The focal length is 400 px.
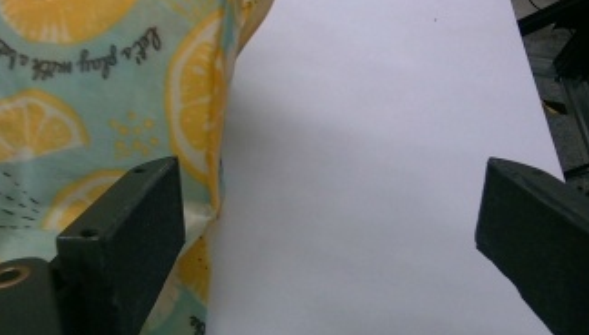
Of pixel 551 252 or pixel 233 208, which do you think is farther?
pixel 233 208

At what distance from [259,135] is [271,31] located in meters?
0.08

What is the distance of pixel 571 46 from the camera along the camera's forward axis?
1.14 metres

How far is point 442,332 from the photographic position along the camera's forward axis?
5.53 inches

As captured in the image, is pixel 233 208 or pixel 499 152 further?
pixel 499 152

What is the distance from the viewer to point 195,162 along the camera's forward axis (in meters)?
0.13

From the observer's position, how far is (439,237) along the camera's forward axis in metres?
0.16

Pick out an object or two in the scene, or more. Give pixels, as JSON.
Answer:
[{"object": "bag", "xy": [48, 81]}]

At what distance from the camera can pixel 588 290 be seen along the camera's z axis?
6.7 centimetres

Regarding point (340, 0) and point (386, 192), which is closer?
point (386, 192)

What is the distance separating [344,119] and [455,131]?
0.06 m

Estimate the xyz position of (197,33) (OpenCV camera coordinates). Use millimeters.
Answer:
(-34, -47, 136)

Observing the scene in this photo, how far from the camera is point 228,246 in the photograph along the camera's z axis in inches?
6.09

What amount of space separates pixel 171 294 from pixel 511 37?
24.9 centimetres

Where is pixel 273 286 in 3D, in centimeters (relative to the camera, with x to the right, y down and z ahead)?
(-0.8, 4.4, 14.6)

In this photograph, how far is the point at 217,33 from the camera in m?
0.14

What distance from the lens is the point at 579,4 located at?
1.00 metres

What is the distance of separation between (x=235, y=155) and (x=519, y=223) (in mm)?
124
